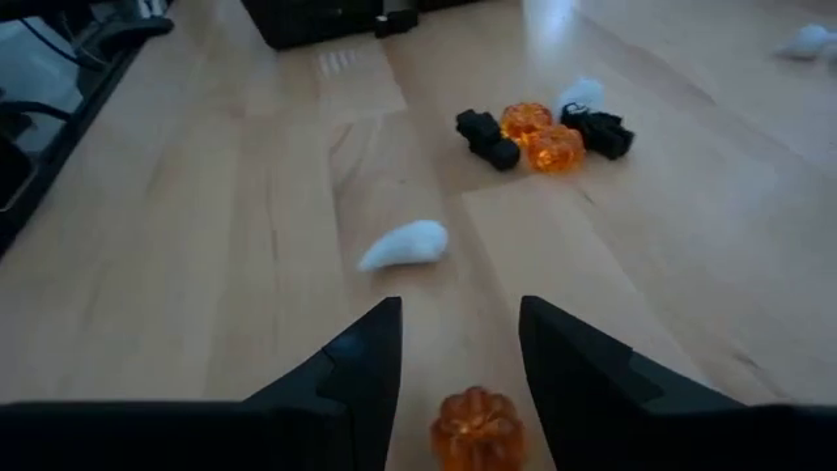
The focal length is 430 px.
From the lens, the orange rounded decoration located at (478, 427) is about 0.097 m away.
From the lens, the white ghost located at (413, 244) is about 0.149 m away.
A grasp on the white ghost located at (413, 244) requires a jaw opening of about 0.013 m.
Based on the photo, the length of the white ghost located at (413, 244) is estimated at 0.028 m.
